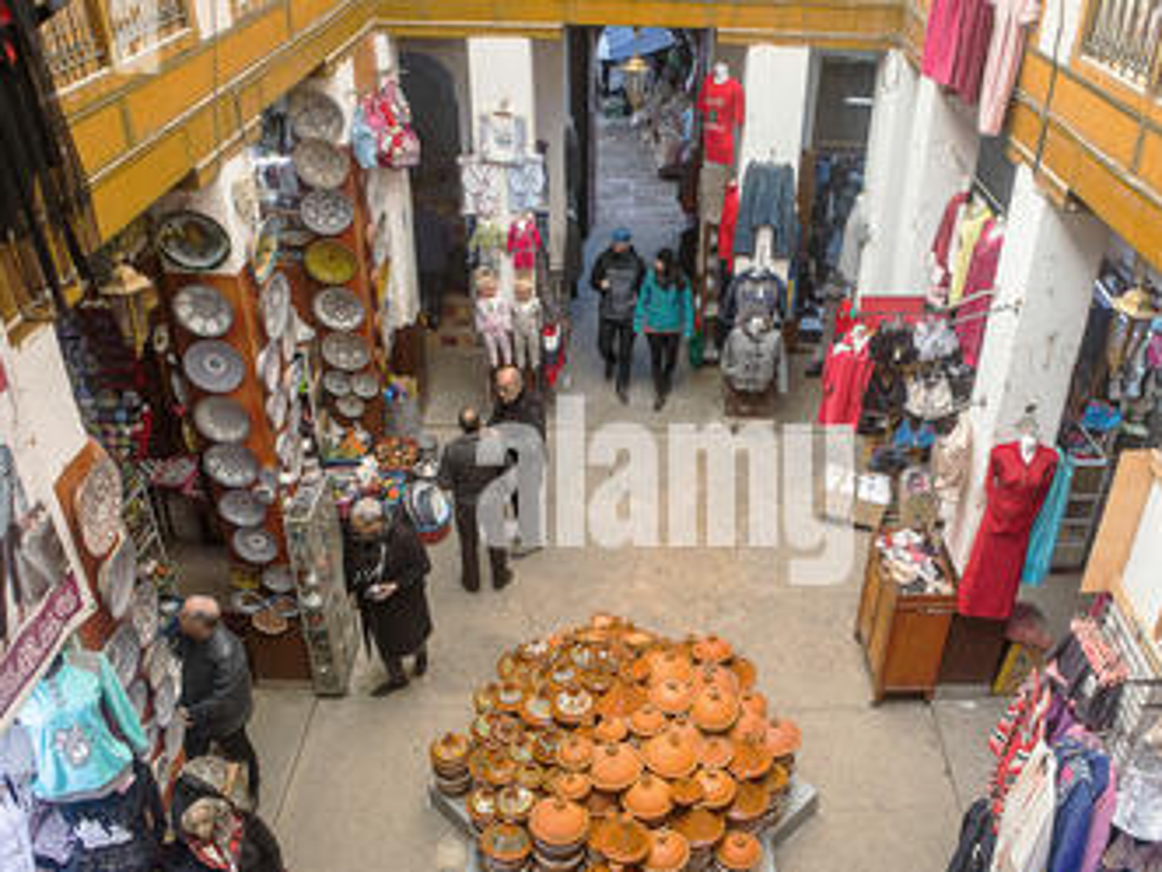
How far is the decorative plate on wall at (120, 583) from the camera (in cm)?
462.9
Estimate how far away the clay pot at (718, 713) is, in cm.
597.3
